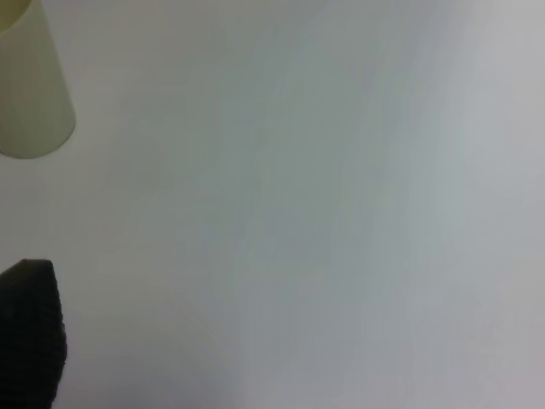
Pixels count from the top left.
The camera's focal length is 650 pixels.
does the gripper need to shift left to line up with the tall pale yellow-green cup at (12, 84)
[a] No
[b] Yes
b
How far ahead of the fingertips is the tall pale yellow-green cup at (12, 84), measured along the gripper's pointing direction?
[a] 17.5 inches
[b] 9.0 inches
b
